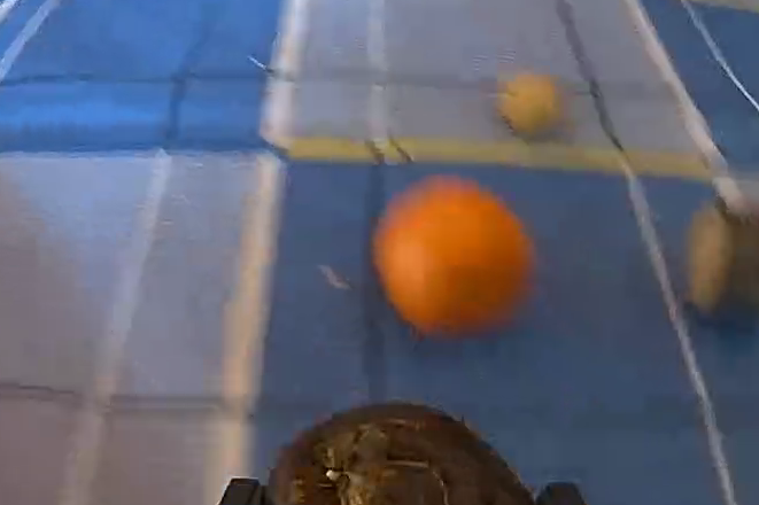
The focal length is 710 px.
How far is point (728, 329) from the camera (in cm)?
20.6
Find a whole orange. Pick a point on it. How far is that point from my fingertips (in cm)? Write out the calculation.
Where the fingertips would meet: pixel (399, 497), depth ≈ 13.1 cm
Whole orange: pixel (452, 255), depth ≈ 18.0 cm
Ahead = object depth - fingertip depth = 18.0 - 13.1 = 4.9 cm
Right of the fingertips ≈ 1.4 cm
Down from the fingertips ≈ -4.9 cm
Straight-line distance = sqrt(ahead^2 + right^2 + down^2) = sqrt(4.9^2 + 1.4^2 + (-4.9)^2) = 7.1 cm
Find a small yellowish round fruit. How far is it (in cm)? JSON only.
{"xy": [529, 100], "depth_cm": 25.0}
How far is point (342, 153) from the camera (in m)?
0.248
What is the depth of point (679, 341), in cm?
20.4
